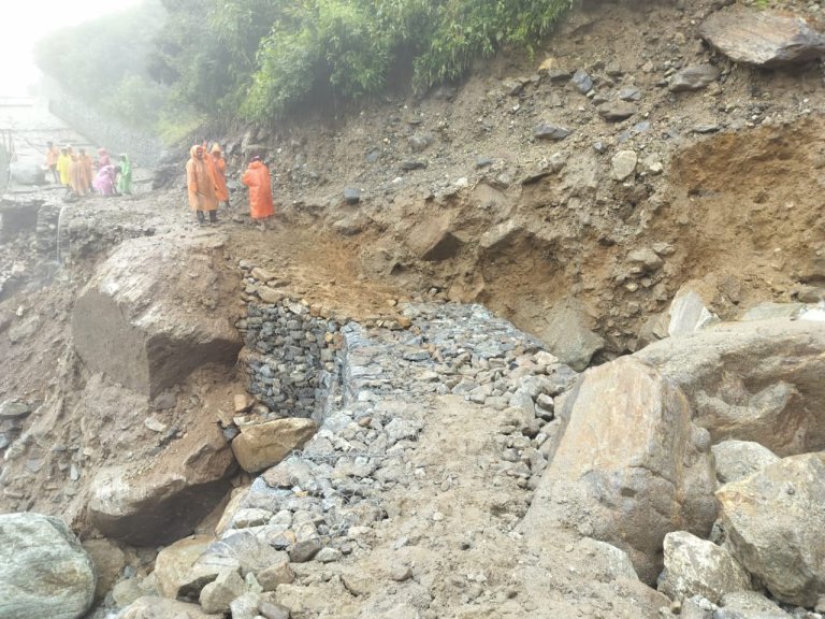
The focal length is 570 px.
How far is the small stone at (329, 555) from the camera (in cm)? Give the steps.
Edge pixels: (315, 555), (342, 555)
True size ≈ 16.1 cm
Size in the image = 342 − 315 = 27 px
Depth = focal length × true size / size in the image = 570 × 16.1 / 27 = 339.9 cm
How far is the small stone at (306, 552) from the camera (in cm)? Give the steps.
Edge pixels: (287, 554), (321, 547)
True size ≈ 21.0 cm
Size in the image = √((321 − 287)² + (554 − 547)²) = 35 px
Depth = focal length × true size / size in the image = 570 × 21.0 / 35 = 342.0 cm
